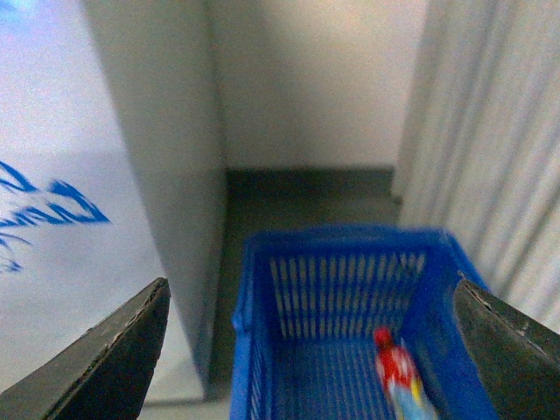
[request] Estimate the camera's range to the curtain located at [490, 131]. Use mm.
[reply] 506 millimetres
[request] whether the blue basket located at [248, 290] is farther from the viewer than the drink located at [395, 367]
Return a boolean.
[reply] False
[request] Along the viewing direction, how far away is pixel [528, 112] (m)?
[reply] 0.433 metres
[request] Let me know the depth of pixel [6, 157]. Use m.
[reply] 0.265 metres
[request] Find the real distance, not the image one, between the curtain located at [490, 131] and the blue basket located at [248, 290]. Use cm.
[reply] 41.6 centimetres
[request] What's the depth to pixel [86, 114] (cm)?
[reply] 25.2 centimetres
